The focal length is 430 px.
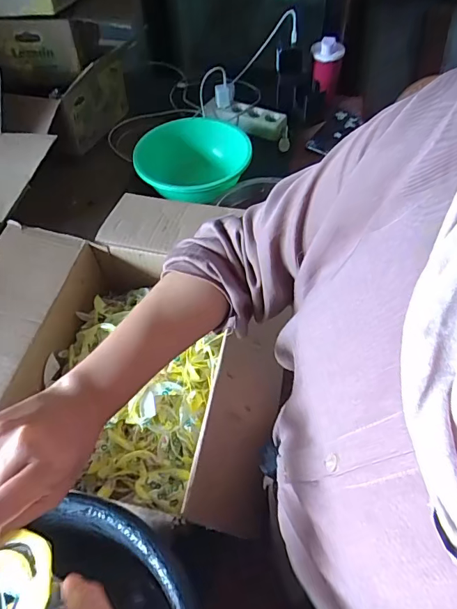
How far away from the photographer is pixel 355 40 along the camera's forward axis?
1.415 m

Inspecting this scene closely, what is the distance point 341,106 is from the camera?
1106 millimetres

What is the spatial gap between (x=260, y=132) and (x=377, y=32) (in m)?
0.818

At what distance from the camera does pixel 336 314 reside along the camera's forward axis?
0.898ft

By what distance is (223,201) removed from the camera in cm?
83.5

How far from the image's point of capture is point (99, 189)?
919 millimetres

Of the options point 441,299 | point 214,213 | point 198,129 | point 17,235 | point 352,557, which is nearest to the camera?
point 441,299

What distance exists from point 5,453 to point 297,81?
113.6 centimetres

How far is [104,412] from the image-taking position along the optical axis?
0.310m

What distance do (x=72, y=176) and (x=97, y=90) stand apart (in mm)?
238

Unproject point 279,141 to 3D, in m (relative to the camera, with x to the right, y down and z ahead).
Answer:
(0.120, -0.382, 1.012)

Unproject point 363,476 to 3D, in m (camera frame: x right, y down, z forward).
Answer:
(0.076, 0.097, 0.244)

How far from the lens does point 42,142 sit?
779mm

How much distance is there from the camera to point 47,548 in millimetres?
243

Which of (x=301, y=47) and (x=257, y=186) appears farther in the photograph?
(x=301, y=47)

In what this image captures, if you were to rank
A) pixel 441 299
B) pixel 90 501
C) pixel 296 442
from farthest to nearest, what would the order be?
pixel 90 501 → pixel 296 442 → pixel 441 299

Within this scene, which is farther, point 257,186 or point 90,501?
point 257,186

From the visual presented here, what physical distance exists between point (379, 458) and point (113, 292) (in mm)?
556

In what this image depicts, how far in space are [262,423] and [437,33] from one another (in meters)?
1.525

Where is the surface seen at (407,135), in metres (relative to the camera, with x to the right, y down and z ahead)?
(0.106, -0.100, 0.256)

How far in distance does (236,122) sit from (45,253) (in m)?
0.614

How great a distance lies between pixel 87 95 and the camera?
0.968 m

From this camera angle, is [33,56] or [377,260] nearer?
[377,260]
